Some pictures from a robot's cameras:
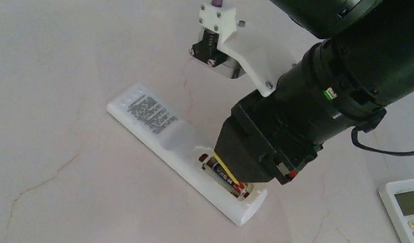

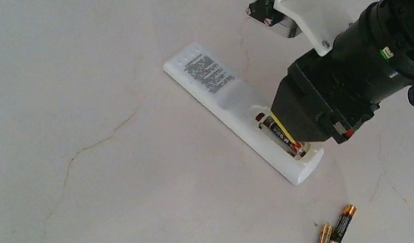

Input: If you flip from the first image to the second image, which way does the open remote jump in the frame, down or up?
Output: up
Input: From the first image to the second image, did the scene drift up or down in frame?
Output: up
